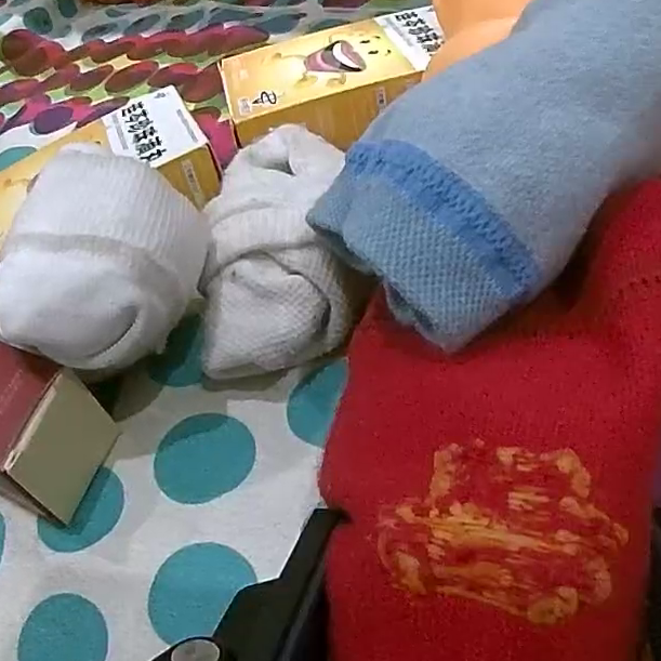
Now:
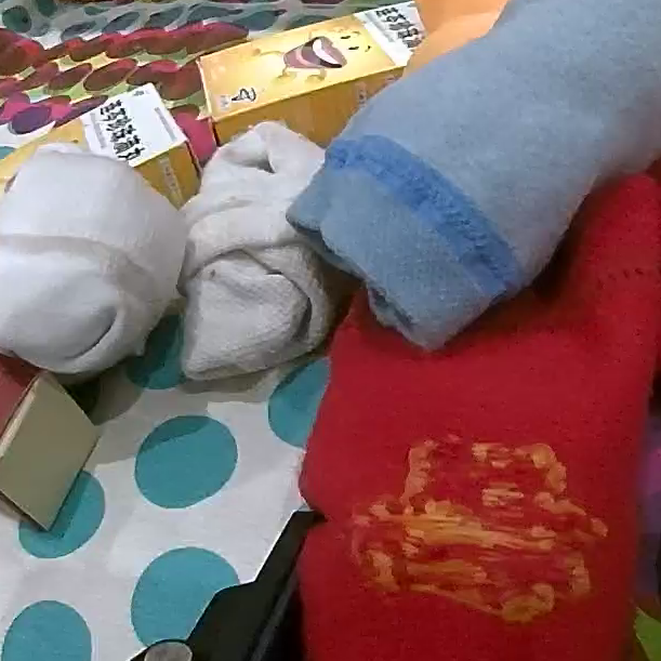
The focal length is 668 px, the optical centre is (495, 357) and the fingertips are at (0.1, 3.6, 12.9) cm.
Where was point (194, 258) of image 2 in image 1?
[215, 258]
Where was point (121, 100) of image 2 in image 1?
[143, 101]
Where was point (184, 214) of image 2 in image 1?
[205, 215]
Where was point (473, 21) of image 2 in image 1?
[490, 27]
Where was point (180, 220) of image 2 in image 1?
[201, 221]
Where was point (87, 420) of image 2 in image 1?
[107, 416]
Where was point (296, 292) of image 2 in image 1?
[316, 293]
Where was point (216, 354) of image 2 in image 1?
[237, 353]
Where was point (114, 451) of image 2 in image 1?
[134, 448]
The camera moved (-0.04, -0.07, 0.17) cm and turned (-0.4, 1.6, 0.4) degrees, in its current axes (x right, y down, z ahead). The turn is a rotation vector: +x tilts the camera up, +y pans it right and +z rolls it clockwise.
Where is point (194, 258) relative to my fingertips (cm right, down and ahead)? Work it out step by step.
Same point in image 1: (215, 258)
Lens distortion: too large to triangulate
Depth ≈ 14.3 cm
Right of the camera ≈ -7.0 cm
Down from the camera ≈ -2.3 cm
Offset = (right, down, depth) - fingertips = (-7.0, -2.3, 14.3) - (0.1, 3.6, 12.9) = (-7.1, -5.9, 1.4) cm
Between the fingers? no
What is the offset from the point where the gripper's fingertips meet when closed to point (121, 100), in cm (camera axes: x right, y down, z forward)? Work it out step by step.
Same point in image 1: (143, 101)
Lens distortion: too large to triangulate
Depth ≈ 18.4 cm
Right of the camera ≈ -12.4 cm
Down from the camera ≈ -8.5 cm
Offset = (right, down, depth) - fingertips = (-12.4, -8.5, 18.4) - (0.1, 3.6, 12.9) = (-12.5, -12.1, 5.5) cm
Between the fingers? no
